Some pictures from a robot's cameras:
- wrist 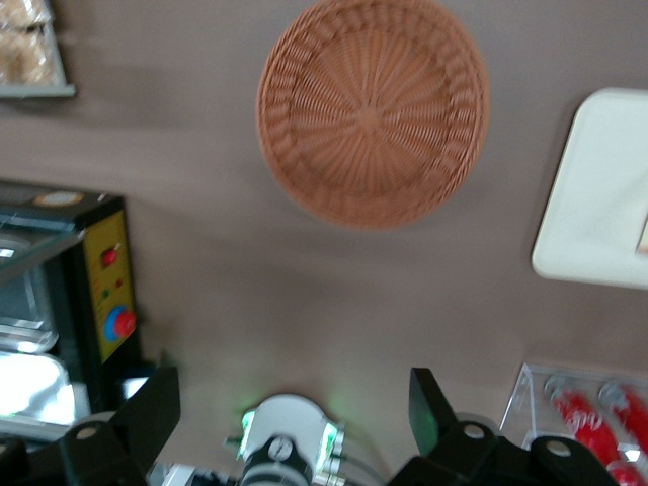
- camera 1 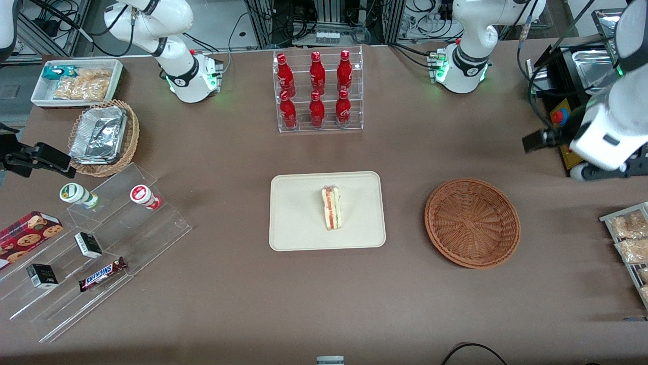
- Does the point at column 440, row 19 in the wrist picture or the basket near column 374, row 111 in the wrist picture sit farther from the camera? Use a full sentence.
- Of the point at column 440, row 19 in the wrist picture and the basket near column 374, row 111 in the wrist picture, the one sitting further away is the basket near column 374, row 111 in the wrist picture.
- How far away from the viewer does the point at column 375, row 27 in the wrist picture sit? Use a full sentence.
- The camera sees the point at column 375, row 27 in the wrist picture at a depth of 49 centimetres.
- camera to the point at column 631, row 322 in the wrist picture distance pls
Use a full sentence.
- The distance between the lens and the point at column 631, row 322 in the wrist picture is 63 centimetres.
